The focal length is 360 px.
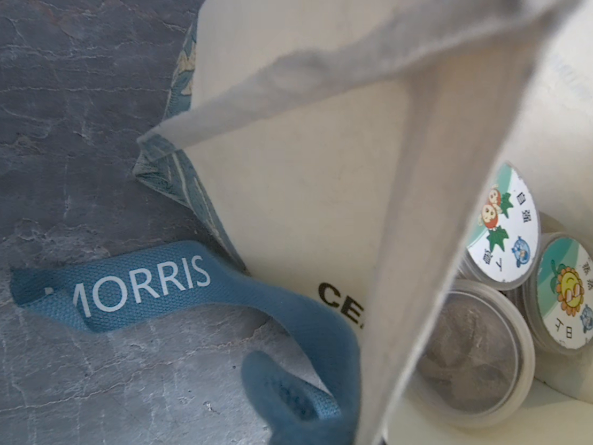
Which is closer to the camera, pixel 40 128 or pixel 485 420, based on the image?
pixel 485 420

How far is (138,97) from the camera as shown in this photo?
0.237 meters

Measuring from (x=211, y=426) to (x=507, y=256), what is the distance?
8.36 inches

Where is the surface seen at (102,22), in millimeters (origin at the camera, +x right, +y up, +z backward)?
(-116, 113, -236)

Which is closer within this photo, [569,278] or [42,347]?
[42,347]

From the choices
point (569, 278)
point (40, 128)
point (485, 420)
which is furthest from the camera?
point (569, 278)

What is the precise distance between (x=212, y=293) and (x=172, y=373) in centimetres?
4.9

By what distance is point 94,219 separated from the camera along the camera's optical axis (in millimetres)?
220

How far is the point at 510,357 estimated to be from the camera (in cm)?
18.9

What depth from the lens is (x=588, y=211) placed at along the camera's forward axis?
0.244 meters

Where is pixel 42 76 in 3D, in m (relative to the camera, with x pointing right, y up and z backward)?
(-0.141, 0.076, -0.221)

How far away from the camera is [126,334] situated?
218 mm

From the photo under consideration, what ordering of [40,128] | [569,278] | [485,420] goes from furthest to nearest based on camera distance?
[569,278], [40,128], [485,420]

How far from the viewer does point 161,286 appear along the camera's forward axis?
0.220m

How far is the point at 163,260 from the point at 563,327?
268 mm

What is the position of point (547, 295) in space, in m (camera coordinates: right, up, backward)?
(0.172, -0.047, -0.228)

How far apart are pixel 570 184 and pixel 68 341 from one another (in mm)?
333

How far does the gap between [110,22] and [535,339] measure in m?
0.338

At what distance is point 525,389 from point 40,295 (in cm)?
26.8

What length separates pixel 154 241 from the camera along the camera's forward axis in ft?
0.751

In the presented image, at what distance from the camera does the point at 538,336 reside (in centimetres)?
22.8

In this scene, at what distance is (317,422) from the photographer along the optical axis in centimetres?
7.5
